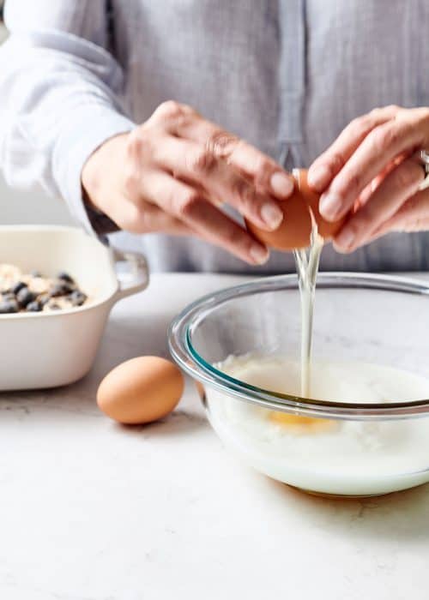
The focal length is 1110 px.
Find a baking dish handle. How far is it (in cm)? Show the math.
Position in the image: (130, 273)
Edge pixels: (129, 252), (131, 294)
Size in pixels = sqrt((131 - 129)**2 + (294 - 252)**2) = 42 px
Real size ~ 3.3 cm
Depth = focal length * real size / size in pixels = 1110 * 3.3 / 42 = 87.2 cm
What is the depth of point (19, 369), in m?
0.75
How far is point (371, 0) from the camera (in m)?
0.94
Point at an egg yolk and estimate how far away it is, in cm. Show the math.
Position in the image: (301, 422)
Edge pixels: (269, 417), (333, 427)
Size in pixels = sqrt((333 - 269)**2 + (427 - 417)**2) = 65 px
Real size ~ 3.7 cm
Depth = focal length * real size / size in pixels = 1110 * 3.7 / 65 = 63.2 cm
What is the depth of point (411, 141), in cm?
69.5
